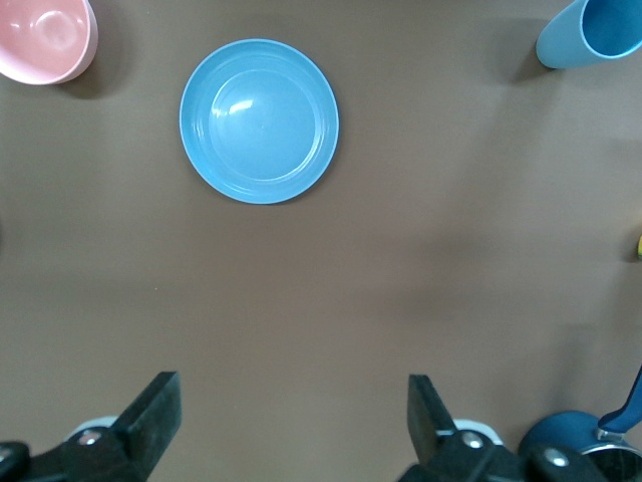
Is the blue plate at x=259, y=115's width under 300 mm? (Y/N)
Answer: Y.
